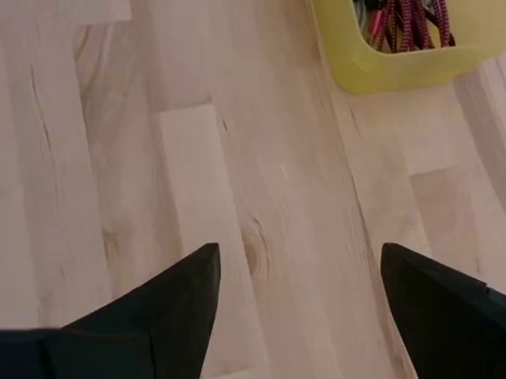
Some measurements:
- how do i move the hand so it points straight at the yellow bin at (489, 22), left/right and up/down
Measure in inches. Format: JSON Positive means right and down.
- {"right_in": 5.8, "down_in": -3.4}
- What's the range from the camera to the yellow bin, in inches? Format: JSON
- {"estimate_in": 9.9}
